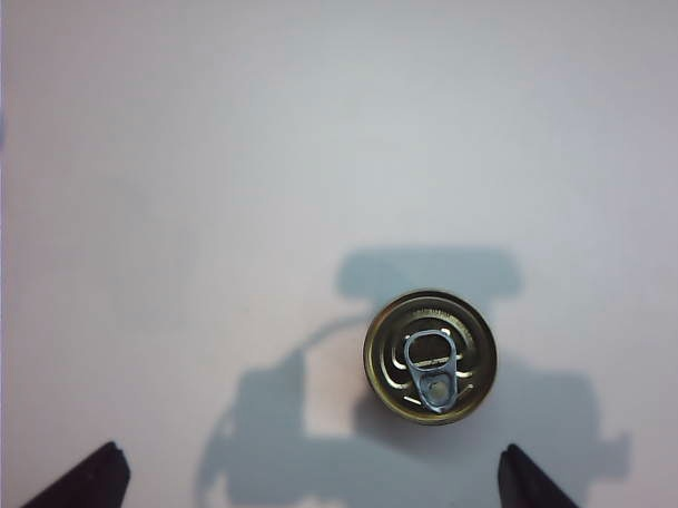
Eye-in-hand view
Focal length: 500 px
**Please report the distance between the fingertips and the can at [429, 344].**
115 millimetres

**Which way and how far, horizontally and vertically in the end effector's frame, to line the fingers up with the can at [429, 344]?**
34 millimetres right / 53 millimetres down

